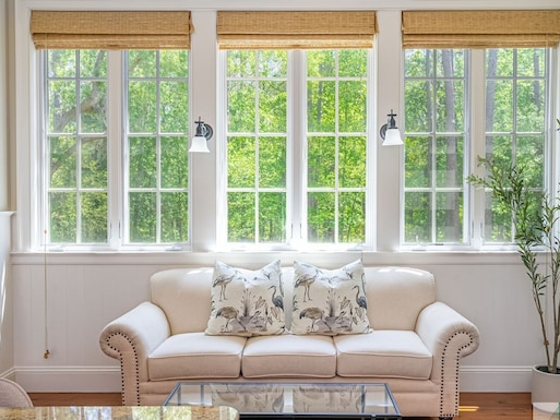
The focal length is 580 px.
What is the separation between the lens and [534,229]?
13.4ft

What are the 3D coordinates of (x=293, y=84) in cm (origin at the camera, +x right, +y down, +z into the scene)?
(10, -93, 432)

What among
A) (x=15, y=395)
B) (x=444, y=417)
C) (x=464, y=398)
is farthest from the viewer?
(x=464, y=398)

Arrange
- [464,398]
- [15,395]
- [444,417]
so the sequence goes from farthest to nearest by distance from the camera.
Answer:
[464,398] > [444,417] > [15,395]

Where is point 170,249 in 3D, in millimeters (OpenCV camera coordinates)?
(-812, 293, 4345)

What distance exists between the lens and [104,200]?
438cm

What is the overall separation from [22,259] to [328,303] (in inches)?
88.4

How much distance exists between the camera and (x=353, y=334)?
3737 millimetres

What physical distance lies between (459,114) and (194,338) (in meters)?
2.51

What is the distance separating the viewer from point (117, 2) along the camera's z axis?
4270mm

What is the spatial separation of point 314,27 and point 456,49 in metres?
1.06

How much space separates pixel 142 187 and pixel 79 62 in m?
1.04

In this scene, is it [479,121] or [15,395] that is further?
[479,121]

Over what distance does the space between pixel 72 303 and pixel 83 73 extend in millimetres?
1704

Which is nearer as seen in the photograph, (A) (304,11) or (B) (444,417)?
(B) (444,417)

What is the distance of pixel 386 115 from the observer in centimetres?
422

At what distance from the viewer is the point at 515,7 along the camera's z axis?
165 inches

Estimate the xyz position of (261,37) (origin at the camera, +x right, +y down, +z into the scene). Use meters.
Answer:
(-0.13, -1.26, 4.25)

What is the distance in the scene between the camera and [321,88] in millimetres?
4336

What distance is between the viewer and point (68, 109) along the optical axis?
4.39 metres

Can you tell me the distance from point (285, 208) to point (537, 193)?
6.19 feet

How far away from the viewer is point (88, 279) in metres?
4.25
